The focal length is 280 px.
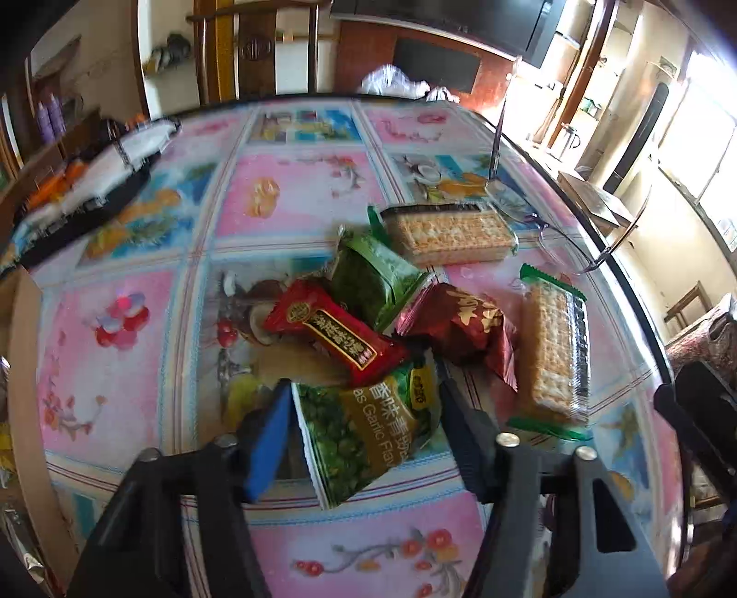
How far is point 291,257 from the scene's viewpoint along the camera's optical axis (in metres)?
0.17

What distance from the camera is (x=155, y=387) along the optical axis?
11.2cm

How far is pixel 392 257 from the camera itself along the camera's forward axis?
14.2 cm

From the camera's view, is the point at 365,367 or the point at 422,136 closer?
the point at 365,367

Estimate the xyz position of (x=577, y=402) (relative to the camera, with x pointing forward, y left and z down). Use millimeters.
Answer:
(116, -113, 50)

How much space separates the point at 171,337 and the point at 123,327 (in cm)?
4.1

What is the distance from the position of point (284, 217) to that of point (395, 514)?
19.1 centimetres

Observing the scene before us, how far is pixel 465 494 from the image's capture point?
0.11m

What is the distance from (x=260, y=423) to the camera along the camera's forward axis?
0.08m

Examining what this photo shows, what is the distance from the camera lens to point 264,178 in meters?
0.21

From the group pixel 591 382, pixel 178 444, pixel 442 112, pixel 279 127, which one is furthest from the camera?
pixel 442 112

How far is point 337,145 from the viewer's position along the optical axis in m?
0.26

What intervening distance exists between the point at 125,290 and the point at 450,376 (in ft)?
0.69

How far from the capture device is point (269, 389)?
12.3 cm

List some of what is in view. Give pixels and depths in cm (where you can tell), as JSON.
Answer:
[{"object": "green packet", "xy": [373, 276], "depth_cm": 13.2}, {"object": "black-and-white cloth", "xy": [97, 184]}, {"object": "dark red foil packet", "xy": [461, 322], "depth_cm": 12.3}, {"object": "green garlic-pea bag", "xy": [369, 428], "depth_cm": 10.0}, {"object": "flowered tablecloth", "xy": [300, 193], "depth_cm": 20.3}]

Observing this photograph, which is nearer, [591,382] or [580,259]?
[591,382]

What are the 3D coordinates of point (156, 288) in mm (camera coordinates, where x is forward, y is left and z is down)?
(141, 132, -13)

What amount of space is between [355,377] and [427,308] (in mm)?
47
